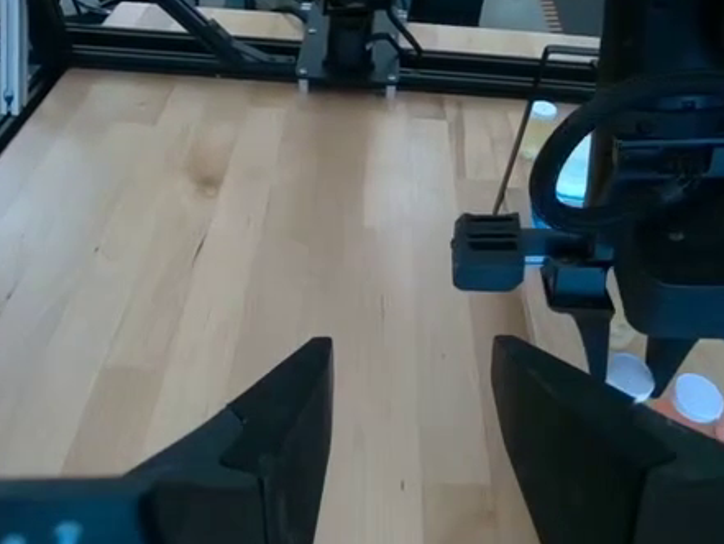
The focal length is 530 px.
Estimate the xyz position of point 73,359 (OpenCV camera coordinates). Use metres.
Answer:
(-0.215, 0.065, 0.397)

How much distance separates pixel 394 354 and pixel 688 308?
0.831 ft

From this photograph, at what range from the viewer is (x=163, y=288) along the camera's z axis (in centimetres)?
44.6

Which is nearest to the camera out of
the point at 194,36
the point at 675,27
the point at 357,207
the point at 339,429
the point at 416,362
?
the point at 675,27

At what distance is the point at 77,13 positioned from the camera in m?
0.703

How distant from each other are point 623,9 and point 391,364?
0.921ft

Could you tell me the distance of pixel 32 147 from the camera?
561 mm

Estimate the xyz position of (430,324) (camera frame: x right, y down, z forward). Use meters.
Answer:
(0.057, 0.043, 0.436)

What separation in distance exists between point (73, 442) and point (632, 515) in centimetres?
37.8

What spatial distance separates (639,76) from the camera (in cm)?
20.0

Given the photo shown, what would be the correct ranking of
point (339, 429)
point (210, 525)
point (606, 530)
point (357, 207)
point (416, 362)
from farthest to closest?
point (357, 207) > point (416, 362) > point (339, 429) > point (606, 530) > point (210, 525)

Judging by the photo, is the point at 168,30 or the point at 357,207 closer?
the point at 357,207

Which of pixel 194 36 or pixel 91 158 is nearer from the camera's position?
pixel 91 158

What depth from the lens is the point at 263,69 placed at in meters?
0.667

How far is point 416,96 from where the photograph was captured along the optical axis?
0.675 m

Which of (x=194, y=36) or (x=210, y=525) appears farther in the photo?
(x=194, y=36)

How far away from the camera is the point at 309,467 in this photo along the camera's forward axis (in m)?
0.079

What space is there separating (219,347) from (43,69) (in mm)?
475

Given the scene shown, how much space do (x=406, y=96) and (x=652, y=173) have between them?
500 millimetres

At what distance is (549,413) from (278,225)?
1.435 ft

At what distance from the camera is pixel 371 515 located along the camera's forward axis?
0.334 m

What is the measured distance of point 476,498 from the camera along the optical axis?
1.130 ft

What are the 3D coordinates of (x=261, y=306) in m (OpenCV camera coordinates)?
(-0.082, 0.028, 0.440)
